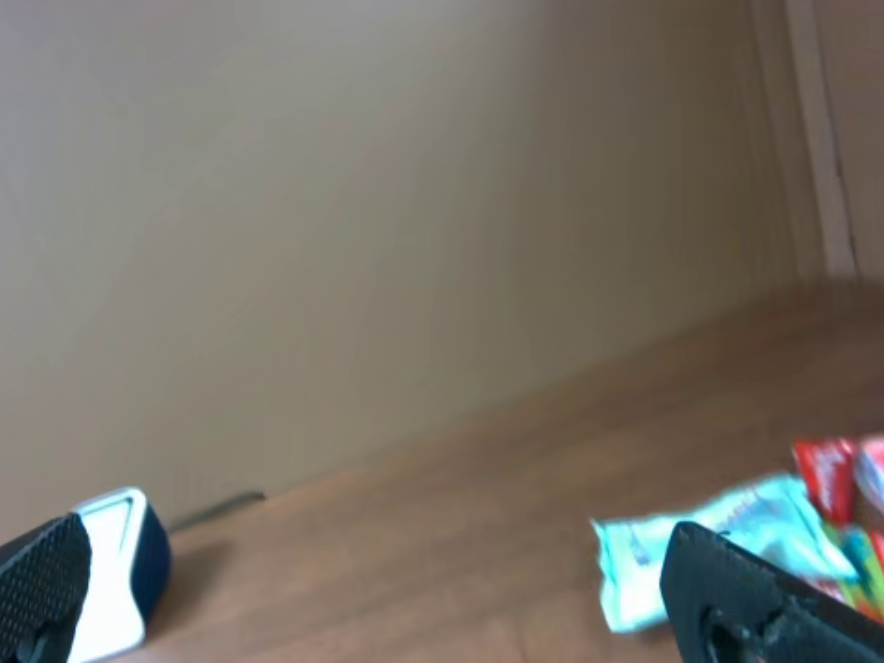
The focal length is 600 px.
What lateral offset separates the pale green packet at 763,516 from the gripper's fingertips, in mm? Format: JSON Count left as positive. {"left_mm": -208}
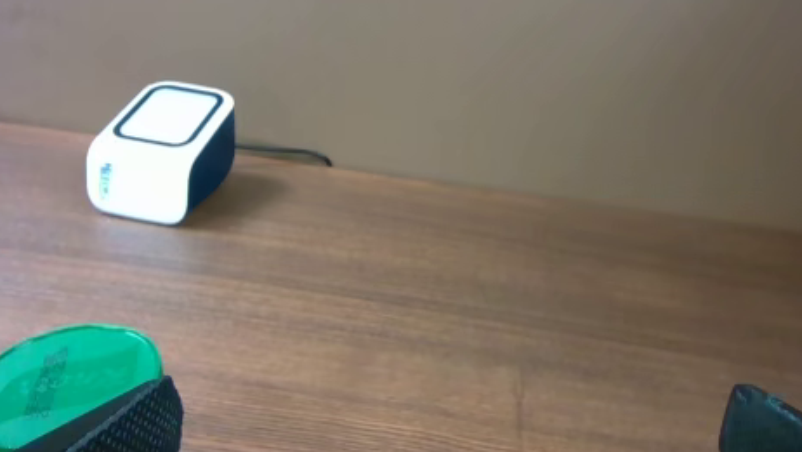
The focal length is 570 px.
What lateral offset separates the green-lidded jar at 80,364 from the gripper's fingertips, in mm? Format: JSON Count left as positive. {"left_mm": 148}
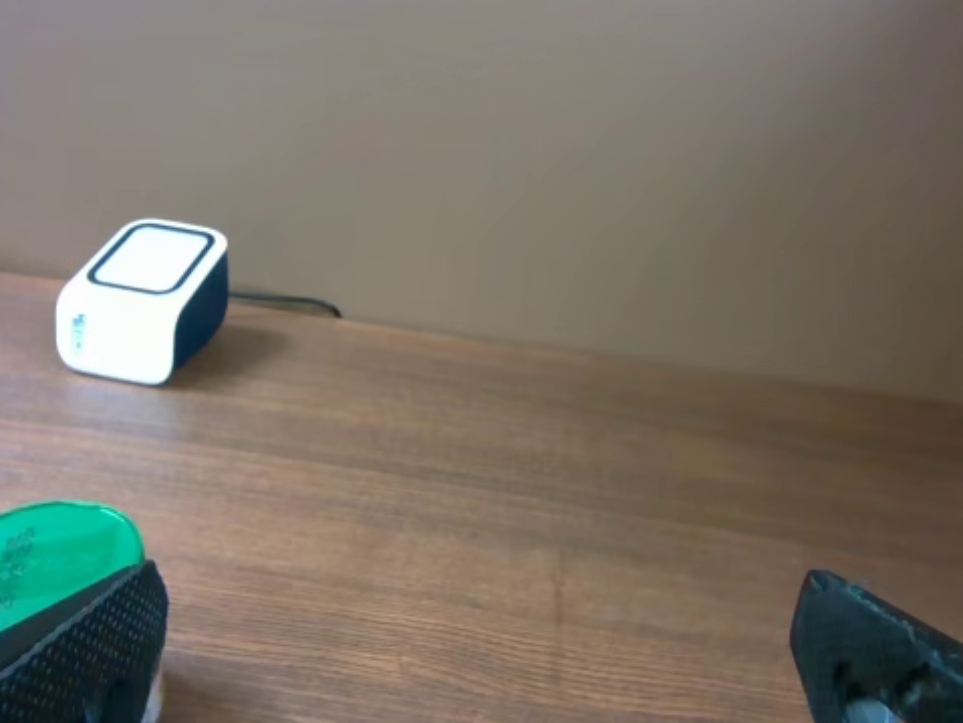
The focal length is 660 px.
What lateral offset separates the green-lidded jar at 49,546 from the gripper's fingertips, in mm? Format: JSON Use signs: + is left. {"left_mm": 148}
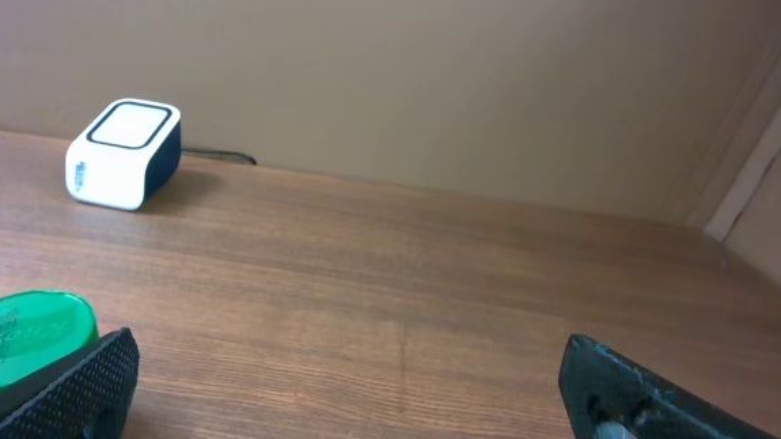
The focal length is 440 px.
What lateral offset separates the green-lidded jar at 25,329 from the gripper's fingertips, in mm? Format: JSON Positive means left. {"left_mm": 159}
